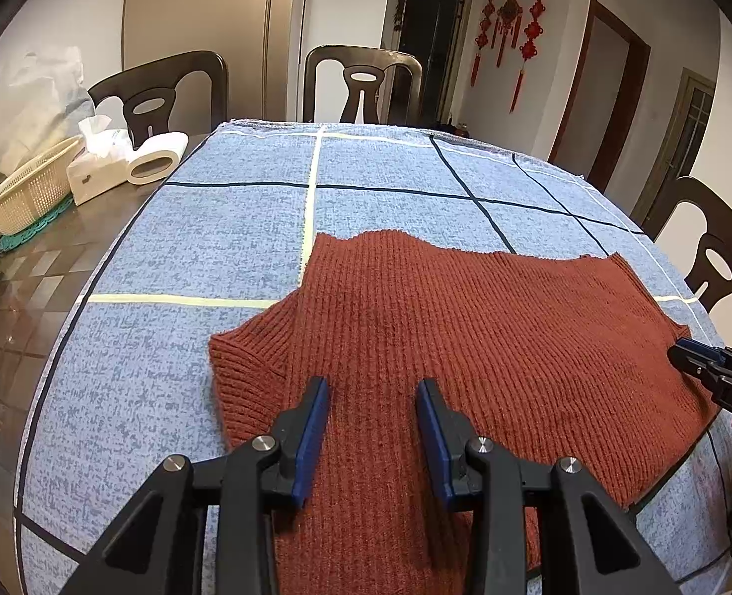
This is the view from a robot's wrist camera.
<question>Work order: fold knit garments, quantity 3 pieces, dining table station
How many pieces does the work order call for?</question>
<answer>The work order calls for 3 pieces.</answer>
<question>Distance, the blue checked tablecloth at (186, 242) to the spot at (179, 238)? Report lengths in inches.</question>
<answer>0.4 in.</answer>
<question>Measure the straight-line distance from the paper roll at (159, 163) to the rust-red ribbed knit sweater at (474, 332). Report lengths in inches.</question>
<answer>15.6 in.</answer>
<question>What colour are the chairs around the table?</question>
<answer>The chairs are dark brown.</answer>
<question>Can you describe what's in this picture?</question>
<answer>A robot gripper is over a ribbed knit garment on a table with a blue lined cover, with chairs, a basket and tissues around it and red hanging decorations in the background.</answer>
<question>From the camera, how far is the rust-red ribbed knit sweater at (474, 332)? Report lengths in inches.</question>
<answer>6.0 in.</answer>
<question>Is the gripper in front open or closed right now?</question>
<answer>It's open, with a gap between the two fingers.</answer>
